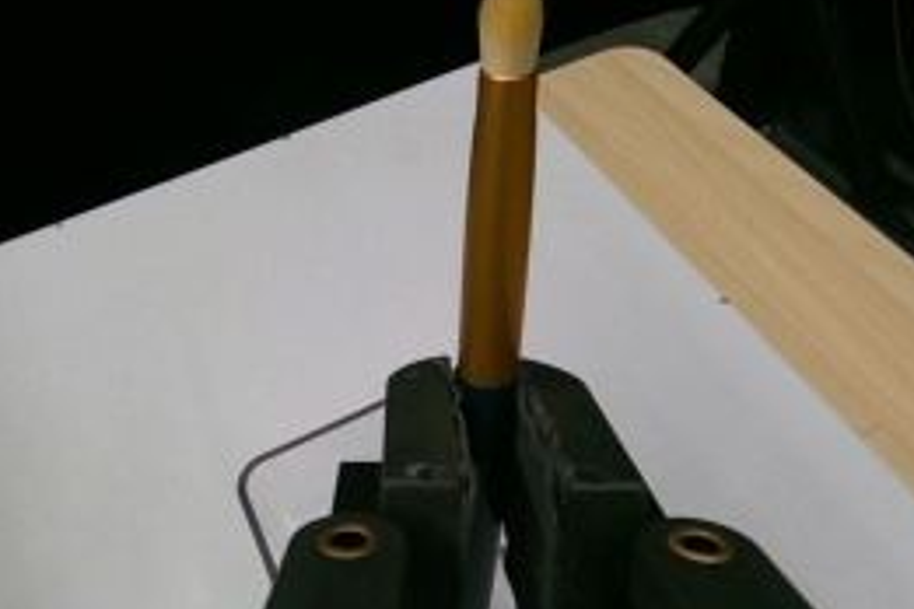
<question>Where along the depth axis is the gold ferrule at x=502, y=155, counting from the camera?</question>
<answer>8.2 cm</answer>
